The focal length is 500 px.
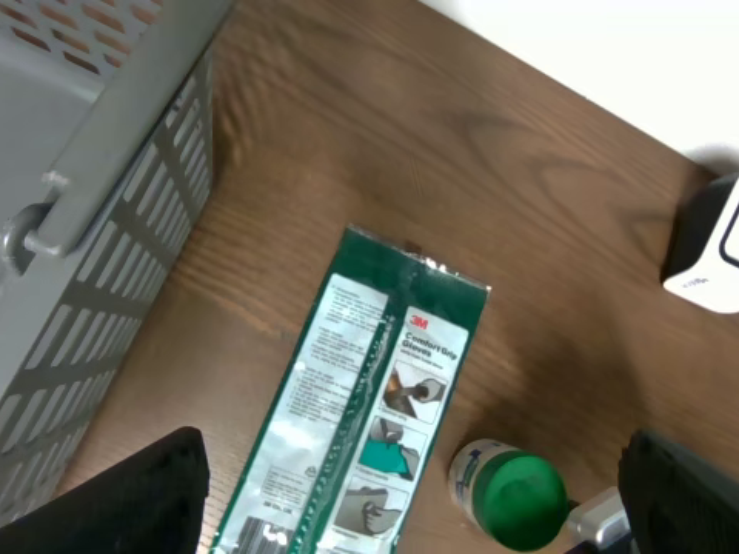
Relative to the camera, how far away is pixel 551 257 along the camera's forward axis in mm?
471

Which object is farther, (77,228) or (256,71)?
(256,71)

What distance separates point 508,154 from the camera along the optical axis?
48.1 cm

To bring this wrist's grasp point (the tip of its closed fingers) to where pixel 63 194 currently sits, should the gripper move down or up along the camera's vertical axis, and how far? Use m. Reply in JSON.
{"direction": "up", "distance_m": 0.057}

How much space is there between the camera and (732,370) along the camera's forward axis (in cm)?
48.6

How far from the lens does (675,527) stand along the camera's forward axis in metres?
0.074

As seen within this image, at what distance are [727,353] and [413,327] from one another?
13.50 inches

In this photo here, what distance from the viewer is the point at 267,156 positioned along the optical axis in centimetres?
44.2

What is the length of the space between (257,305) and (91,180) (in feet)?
0.913

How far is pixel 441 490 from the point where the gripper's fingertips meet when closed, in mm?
360

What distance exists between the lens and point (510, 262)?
1.519 ft

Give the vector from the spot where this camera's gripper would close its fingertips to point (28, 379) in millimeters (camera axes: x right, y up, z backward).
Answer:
(-137, -5, -107)

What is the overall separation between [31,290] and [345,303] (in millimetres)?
276

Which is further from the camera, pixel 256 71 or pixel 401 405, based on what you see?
pixel 256 71

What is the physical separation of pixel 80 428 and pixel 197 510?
28.0cm

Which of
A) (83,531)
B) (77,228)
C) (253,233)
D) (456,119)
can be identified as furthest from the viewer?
(456,119)

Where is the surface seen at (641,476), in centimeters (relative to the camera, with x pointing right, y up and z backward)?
(4.8, -3.5, -8.4)

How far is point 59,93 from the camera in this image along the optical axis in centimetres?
39.6

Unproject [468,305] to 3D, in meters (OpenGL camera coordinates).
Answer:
(0.090, -0.025, -0.445)

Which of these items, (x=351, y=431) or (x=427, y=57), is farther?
(x=427, y=57)

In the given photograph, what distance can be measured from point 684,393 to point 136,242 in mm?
499

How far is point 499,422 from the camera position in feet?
1.433

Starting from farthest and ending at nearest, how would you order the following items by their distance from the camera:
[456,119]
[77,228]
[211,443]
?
[456,119]
[211,443]
[77,228]

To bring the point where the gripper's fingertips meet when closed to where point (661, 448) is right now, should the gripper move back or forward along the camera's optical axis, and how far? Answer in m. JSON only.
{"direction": "back", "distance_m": 0.017}

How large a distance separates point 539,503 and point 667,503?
31.0cm

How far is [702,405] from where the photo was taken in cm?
47.3

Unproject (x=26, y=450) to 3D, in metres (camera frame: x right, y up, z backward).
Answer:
(-0.157, -0.080, -0.242)
